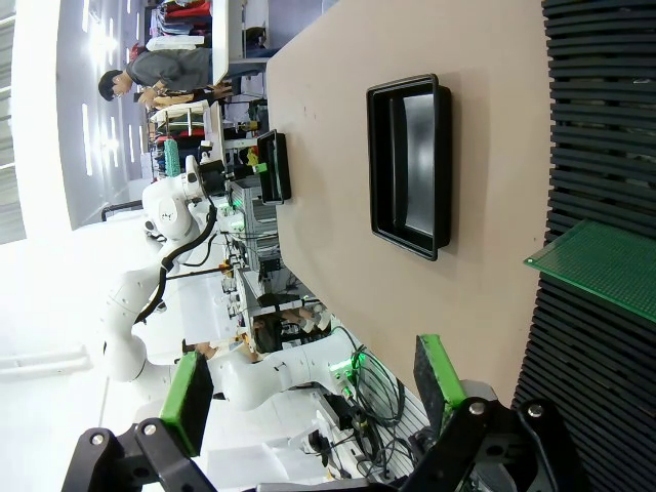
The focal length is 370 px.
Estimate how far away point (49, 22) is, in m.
2.689
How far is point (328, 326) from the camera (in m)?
3.333
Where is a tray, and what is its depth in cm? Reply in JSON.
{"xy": [411, 165], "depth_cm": 43.1}
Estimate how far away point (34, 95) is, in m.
2.863
